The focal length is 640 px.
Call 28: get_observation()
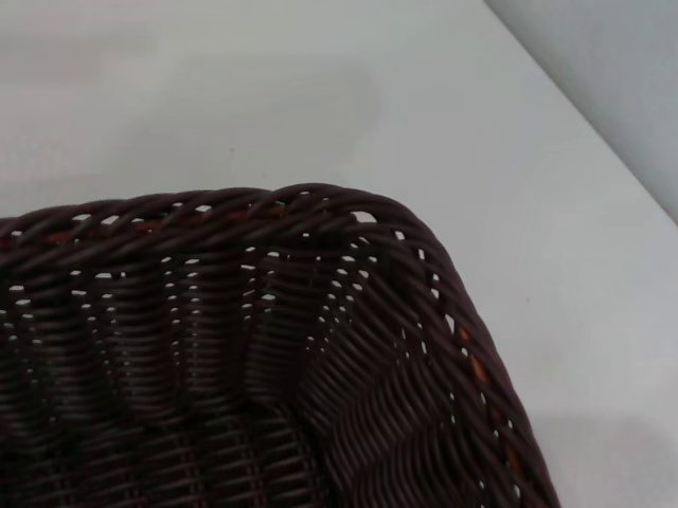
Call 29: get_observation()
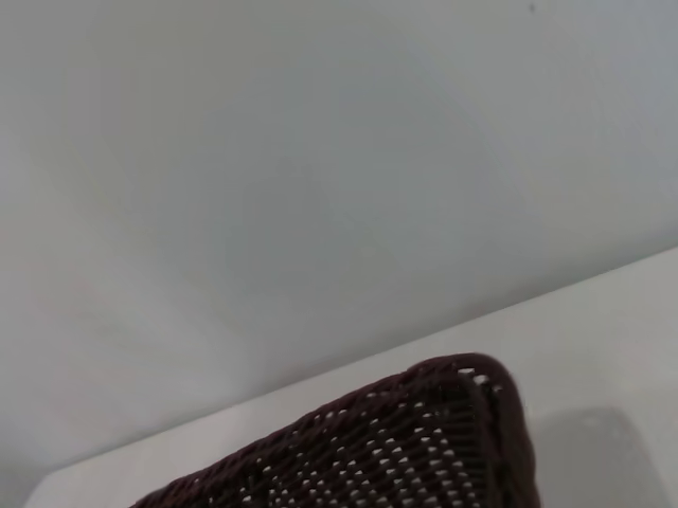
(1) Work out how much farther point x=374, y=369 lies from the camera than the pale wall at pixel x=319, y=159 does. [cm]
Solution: 8.7
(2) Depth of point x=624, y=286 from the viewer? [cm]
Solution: 38.6
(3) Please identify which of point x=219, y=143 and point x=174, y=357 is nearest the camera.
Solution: point x=219, y=143
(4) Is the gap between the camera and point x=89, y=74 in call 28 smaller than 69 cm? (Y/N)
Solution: Y
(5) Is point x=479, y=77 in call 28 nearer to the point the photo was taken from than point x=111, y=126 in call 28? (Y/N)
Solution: N
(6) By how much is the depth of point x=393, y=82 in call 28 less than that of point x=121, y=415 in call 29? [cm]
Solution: 26.7
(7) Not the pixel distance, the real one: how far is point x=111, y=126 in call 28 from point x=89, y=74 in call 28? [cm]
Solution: 3.0
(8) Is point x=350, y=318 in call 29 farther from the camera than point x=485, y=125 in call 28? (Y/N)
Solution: Y
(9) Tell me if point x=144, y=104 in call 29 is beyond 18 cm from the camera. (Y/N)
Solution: Y
